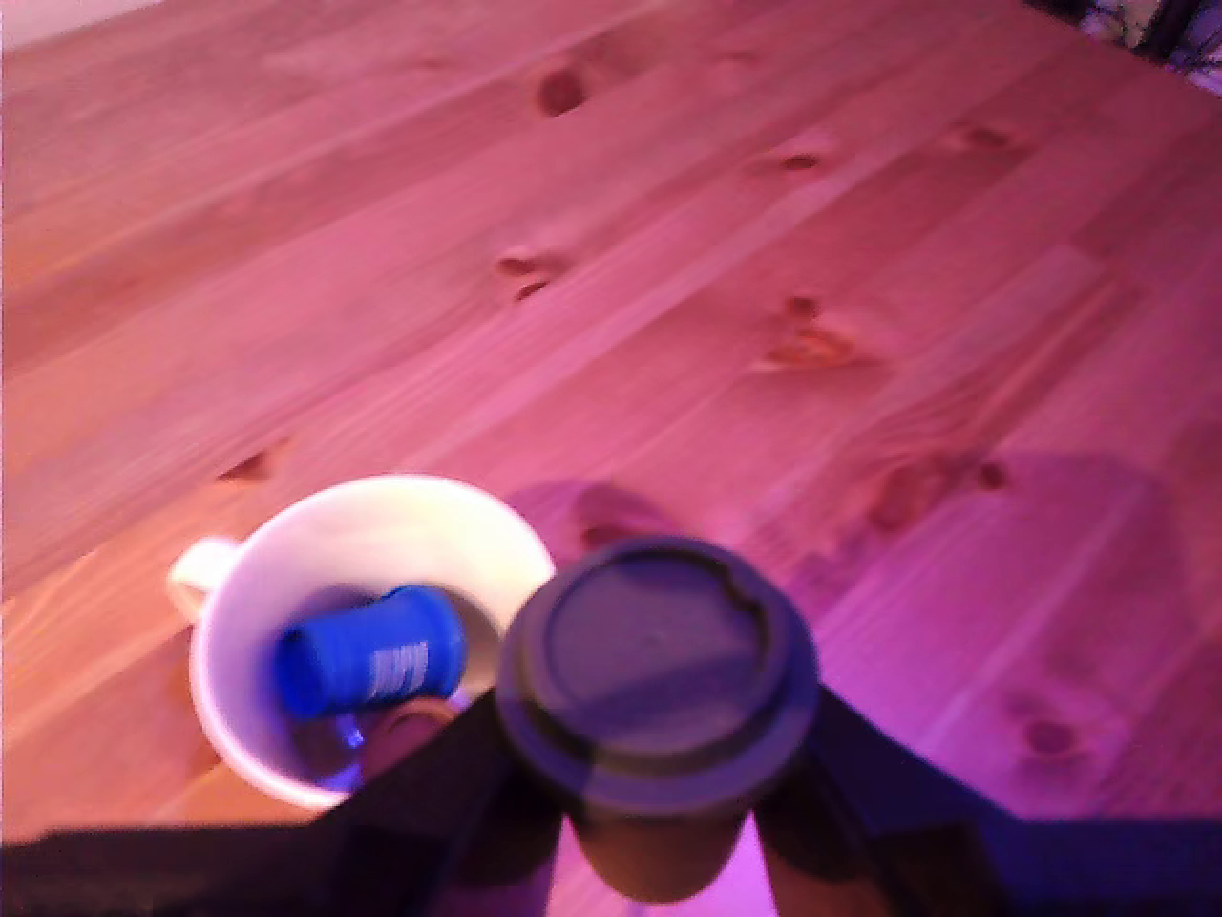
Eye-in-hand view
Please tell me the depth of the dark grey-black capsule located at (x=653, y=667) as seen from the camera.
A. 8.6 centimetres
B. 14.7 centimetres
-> A.
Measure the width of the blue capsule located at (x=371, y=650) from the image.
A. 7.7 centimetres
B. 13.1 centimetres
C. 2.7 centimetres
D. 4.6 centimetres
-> C.
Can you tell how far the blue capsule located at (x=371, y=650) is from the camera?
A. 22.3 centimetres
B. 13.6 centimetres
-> A.
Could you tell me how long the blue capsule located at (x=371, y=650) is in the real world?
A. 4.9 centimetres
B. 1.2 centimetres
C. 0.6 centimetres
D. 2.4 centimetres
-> A.
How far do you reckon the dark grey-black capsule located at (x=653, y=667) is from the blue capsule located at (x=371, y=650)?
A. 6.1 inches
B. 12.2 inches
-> A.
